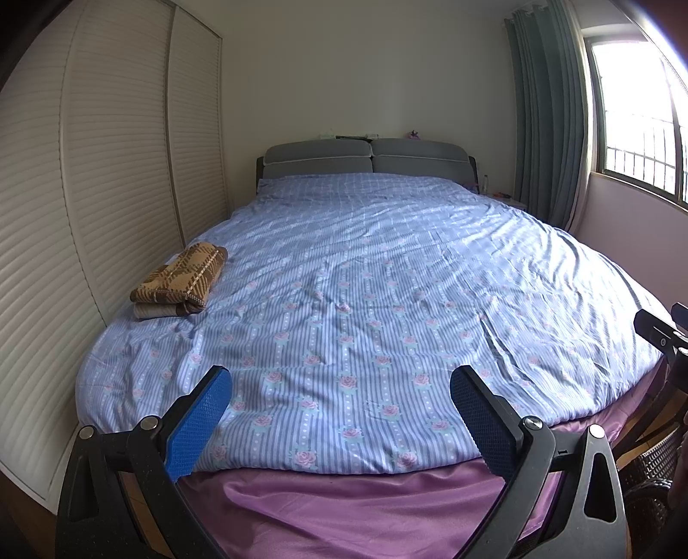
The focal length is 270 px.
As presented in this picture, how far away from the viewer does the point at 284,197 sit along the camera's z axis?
1558 millimetres

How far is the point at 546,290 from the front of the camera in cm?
51.1

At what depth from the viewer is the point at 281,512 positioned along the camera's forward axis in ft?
0.59

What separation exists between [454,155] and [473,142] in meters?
0.41

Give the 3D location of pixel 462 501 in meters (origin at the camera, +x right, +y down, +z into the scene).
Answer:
(0.127, 0.218, 0.187)

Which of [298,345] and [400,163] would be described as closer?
[298,345]

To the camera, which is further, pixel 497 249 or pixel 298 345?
pixel 497 249

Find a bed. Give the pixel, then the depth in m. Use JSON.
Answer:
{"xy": [344, 266], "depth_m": 0.622}

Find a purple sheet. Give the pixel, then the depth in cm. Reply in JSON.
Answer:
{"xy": [344, 508], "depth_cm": 19.2}

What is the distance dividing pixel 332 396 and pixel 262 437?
0.11 m

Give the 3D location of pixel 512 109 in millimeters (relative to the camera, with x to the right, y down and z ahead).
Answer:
(1763, -1869, 1794)

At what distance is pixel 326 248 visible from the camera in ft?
2.34

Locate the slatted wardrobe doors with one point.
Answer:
[86,193]

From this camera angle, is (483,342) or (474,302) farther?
(474,302)

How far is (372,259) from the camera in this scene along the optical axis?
647mm

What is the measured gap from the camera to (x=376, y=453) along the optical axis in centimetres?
23.6

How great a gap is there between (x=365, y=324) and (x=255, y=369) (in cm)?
19.6

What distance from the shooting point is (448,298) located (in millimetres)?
507

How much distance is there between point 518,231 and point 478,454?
0.97m

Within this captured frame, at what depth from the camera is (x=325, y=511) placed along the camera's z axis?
18.7cm
